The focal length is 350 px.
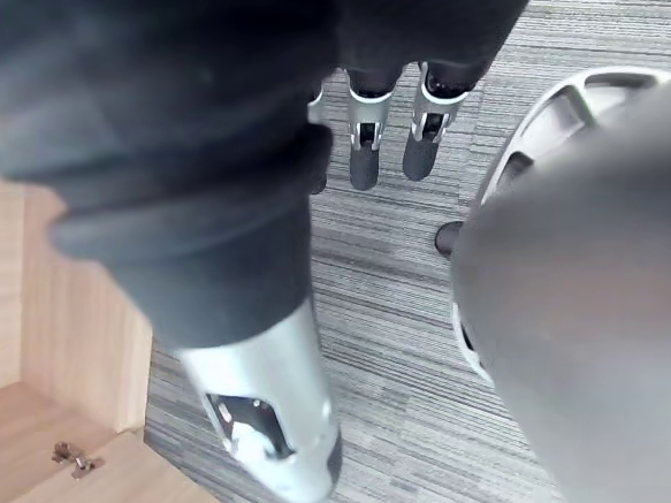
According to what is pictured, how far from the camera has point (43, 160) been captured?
0.038 meters

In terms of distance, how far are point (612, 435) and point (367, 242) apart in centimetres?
52.0

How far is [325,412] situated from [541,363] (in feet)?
0.272

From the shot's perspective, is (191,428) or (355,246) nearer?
(355,246)

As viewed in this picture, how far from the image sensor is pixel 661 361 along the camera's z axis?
79mm

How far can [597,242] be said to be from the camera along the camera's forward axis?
9.9 centimetres

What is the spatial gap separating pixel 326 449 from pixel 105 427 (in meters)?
0.941

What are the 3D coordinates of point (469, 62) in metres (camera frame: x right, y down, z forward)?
(0.031, -0.044, 0.085)

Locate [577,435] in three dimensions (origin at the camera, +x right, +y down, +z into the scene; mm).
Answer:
(68, 52, 99)

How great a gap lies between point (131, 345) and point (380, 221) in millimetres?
601

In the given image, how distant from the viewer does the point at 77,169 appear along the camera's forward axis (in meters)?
0.038

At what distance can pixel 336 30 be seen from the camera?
51 mm

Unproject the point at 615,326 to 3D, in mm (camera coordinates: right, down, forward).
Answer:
(70, 19, 90)

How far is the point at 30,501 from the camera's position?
554mm

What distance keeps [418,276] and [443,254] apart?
0.055 meters

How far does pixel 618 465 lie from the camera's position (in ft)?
0.287

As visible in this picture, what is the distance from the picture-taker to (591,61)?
0.482m

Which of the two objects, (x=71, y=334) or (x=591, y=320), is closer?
(x=591, y=320)

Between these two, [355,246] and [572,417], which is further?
[355,246]

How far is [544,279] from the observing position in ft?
0.374

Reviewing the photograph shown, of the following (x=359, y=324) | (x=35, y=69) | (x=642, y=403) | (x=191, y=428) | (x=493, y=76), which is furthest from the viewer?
(x=191, y=428)

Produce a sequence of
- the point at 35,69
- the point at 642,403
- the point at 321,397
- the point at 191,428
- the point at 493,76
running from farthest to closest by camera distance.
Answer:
the point at 191,428, the point at 493,76, the point at 642,403, the point at 321,397, the point at 35,69
